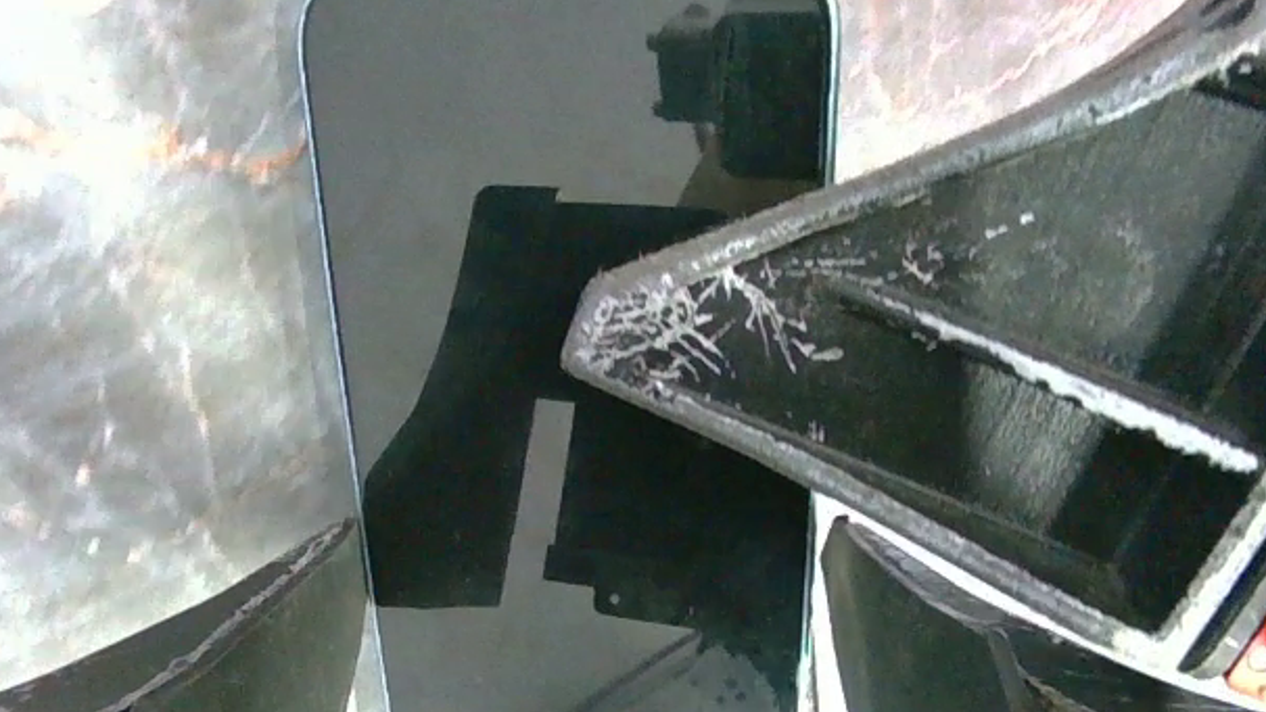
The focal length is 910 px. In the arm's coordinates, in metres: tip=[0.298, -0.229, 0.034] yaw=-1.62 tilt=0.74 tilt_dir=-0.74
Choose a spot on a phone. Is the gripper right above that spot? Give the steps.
Phone: pixel (573, 92)
Spot straight below the gripper: (599, 543)
Offset right in the picture ≈ -0.003 m
Offset up in the picture ≈ 0.070 m
Picture right, in the arm's axes = (cos(yaw), sin(yaw)) = (cos(-1.62), sin(-1.62)) = (-0.049, -0.999)
Picture up, in the arm's axes = (-sin(yaw), cos(yaw)) = (0.999, -0.049)
Move = offset right × picture right + offset up × picture up = -0.003 × (-0.049, -0.999) + 0.070 × (0.999, -0.049) = (0.070, 0.000) m
New position = tip + move = (0.298, -0.229) + (0.070, 0.000) = (0.368, -0.229) m
Distance to move = √(0.070² + 0.000²) = 0.070 m
Lined up (within 0.02 m)? 0.070 ≥ 0.02, so no
